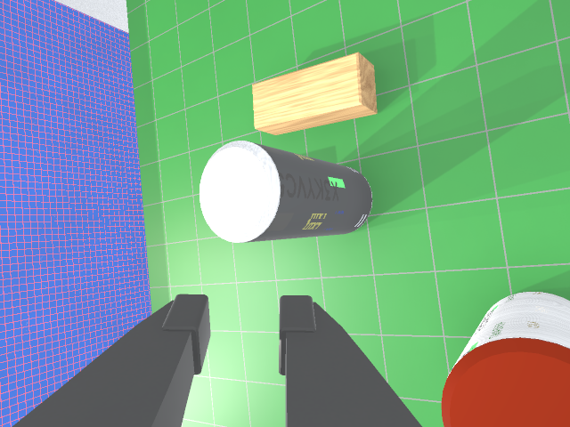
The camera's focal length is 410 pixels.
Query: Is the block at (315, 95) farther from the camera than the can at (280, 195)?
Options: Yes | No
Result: Yes
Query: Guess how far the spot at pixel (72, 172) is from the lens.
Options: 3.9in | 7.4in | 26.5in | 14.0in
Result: 26.5in
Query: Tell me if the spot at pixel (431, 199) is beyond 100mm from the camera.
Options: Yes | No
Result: Yes
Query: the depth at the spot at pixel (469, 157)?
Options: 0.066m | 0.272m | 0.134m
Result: 0.272m
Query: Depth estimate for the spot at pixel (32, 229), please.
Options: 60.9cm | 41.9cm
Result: 60.9cm
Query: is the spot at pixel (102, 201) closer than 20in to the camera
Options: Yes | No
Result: No
